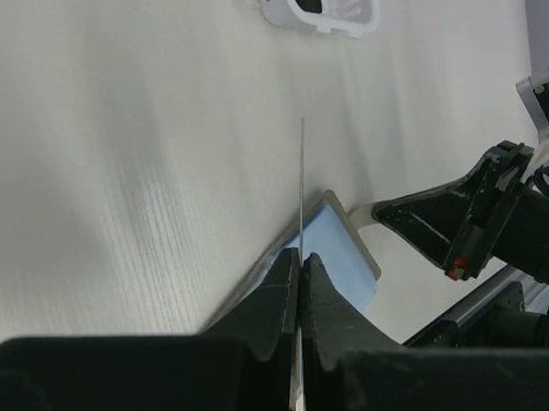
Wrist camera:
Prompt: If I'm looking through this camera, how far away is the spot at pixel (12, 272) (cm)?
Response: Its depth is about 22.0 cm.

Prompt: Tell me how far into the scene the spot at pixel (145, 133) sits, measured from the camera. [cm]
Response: I'd say 26.5 cm.

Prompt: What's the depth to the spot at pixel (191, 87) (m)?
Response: Estimated at 0.284 m.

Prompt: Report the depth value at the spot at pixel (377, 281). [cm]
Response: It's about 40.3 cm away.

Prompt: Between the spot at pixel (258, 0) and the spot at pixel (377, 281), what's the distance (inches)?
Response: Looks like 10.5 in.

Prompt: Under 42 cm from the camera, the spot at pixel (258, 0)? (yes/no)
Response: Yes

